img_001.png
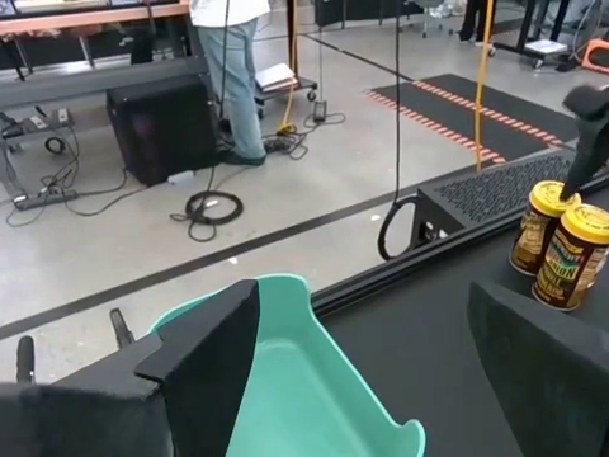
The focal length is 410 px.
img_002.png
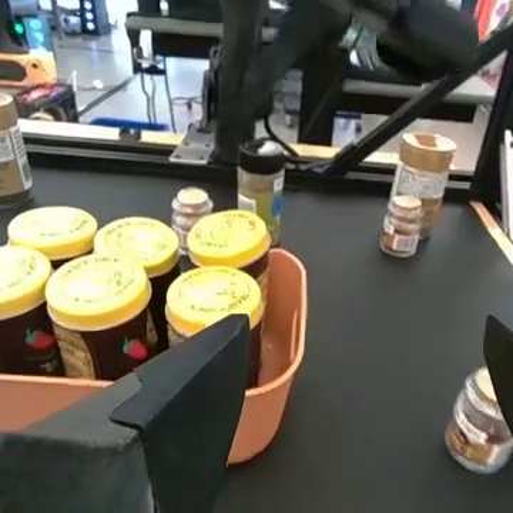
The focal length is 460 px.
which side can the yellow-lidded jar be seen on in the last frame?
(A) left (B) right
(A)
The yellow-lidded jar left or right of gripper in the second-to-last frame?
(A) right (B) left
(A)
